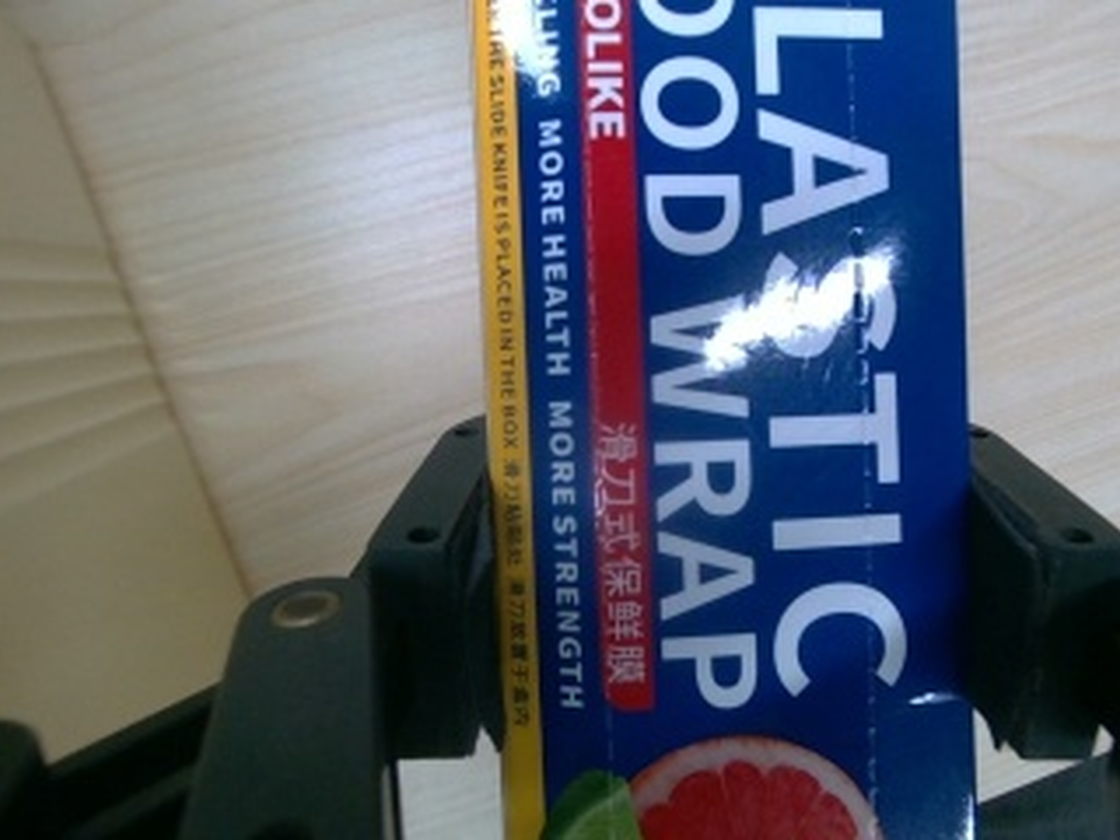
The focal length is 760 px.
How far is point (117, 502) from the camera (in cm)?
19.5
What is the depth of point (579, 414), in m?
0.082
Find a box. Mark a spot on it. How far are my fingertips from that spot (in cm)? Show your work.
Where the fingertips would meet: pixel (702, 470), depth ≈ 11.4 cm
Box: pixel (722, 148), depth ≈ 8.3 cm
Forward = object depth - fingertip depth = 8.3 - 11.4 = -3.1 cm
Right of the fingertips ≈ 0.0 cm
Down from the fingertips ≈ -3.7 cm
Total distance = sqrt(forward^2 + right^2 + down^2) = sqrt((-3.1)^2 + 0.0^2 + (-3.7)^2) = 4.8 cm
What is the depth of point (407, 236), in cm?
23.6
